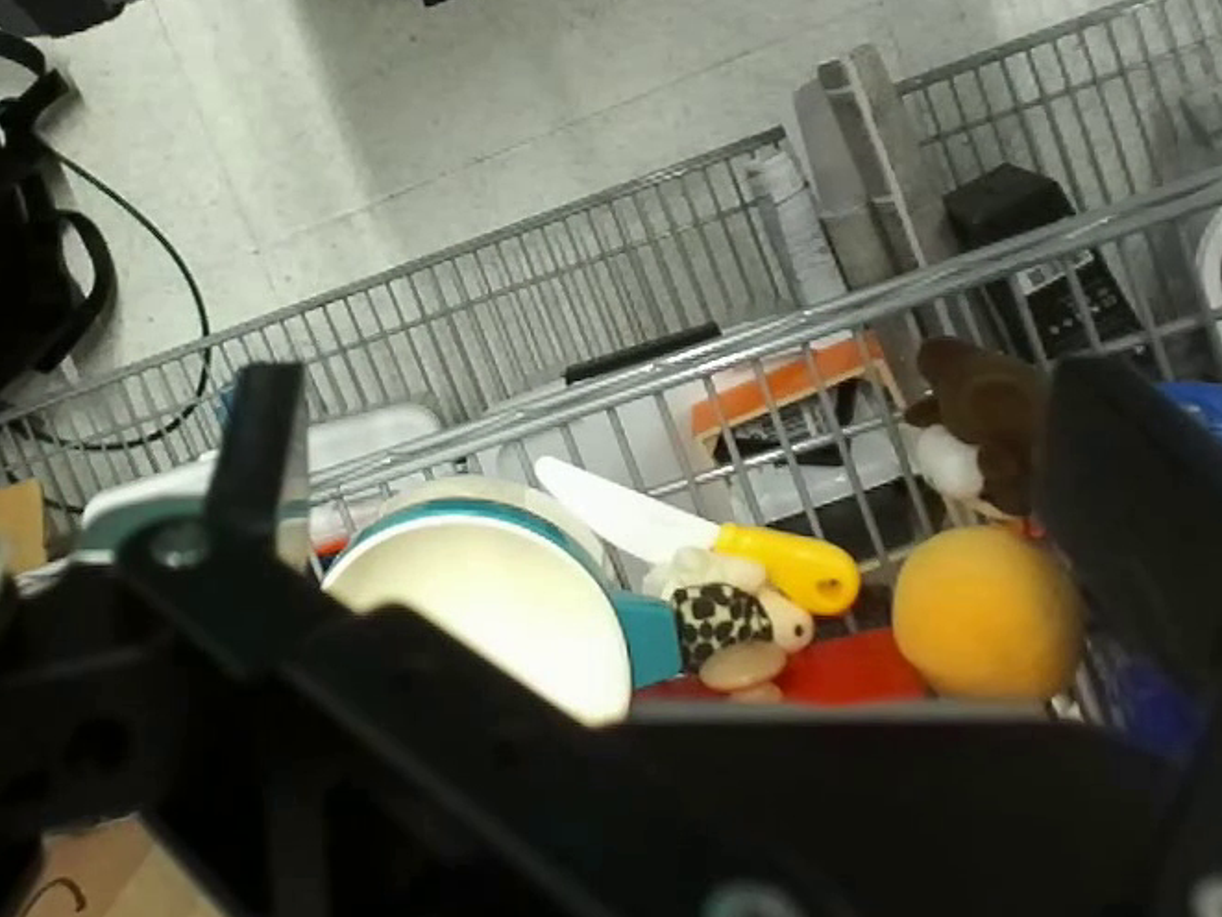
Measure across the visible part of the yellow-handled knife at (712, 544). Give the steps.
Physical size ≈ 12.2 cm
Edges: (553, 495), (858, 590)
Size in pixels = √((858 − 553)² + (590 − 495)²) = 319 px
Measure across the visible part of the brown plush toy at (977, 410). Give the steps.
Physical size ≈ 5.6 cm
Edges: (957, 504), (991, 352)
Size in pixels = √((991 − 957)² + (504 − 352)²) = 156 px
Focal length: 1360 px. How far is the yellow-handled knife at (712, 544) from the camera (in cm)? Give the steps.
Depth = focal length × physical size ÷ size in pixels = 1360 × 12.2 ÷ 319 = 52.0 cm
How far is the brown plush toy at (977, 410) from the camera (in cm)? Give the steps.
Depth = focal length × physical size ÷ size in pixels = 1360 × 5.6 ÷ 156 = 48.8 cm
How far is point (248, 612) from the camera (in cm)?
10.4
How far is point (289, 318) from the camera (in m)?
1.238
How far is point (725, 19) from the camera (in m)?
1.195
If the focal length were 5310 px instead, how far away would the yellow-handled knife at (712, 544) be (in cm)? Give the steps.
Depth = focal length × physical size ÷ size in pixels = 5310 × 12.2 ÷ 319 = 203.1 cm
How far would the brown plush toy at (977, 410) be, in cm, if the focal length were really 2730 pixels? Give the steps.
Depth = focal length × physical size ÷ size in pixels = 2730 × 5.6 ÷ 156 = 98.0 cm
